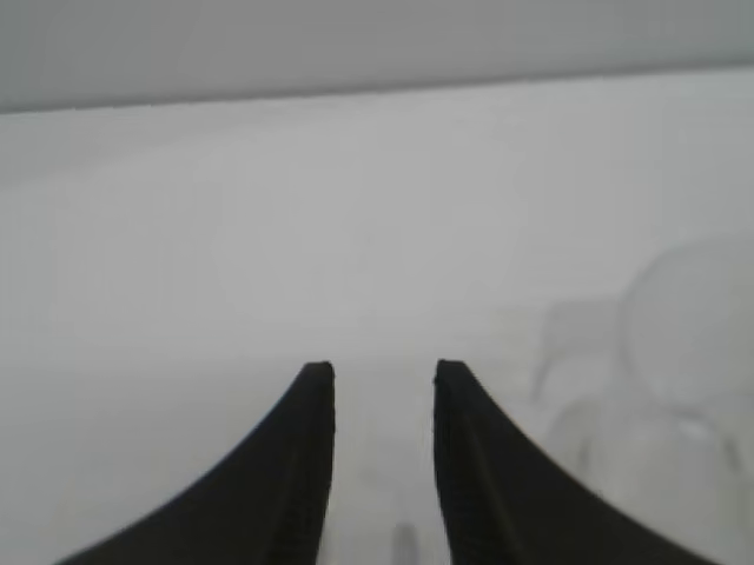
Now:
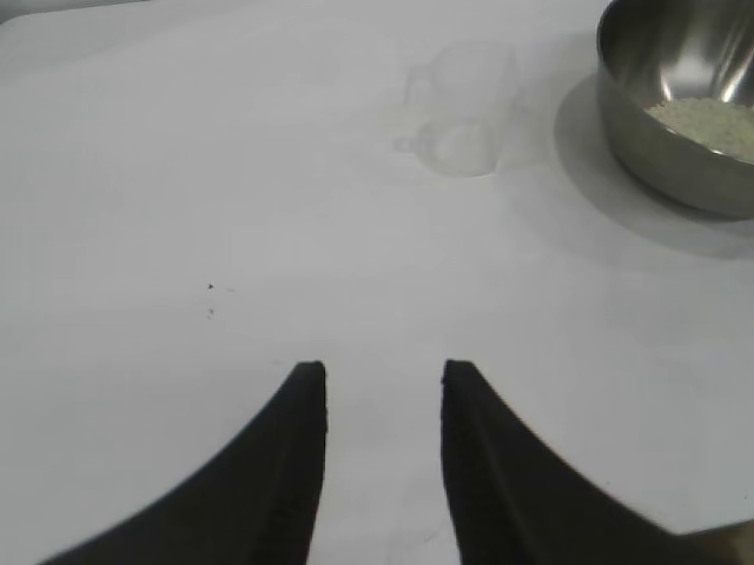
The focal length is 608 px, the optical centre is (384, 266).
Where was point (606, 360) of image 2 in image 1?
out of view
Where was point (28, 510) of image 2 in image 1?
out of view
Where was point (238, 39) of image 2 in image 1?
[243, 202]
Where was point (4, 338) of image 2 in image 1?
out of view
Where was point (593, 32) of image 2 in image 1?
out of view
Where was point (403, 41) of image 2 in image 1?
[529, 227]
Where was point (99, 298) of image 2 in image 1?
out of view
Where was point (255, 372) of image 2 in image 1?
out of view
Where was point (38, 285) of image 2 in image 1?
out of view
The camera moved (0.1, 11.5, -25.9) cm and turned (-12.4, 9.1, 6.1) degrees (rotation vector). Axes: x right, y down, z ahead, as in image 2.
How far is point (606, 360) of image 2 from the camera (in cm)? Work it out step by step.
Same point in image 1: out of view, so can't triangulate
Estimated depth ≈ 36.9 cm
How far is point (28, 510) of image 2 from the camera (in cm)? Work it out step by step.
Same point in image 1: out of view, so can't triangulate
Estimated depth ≈ 32.6 cm
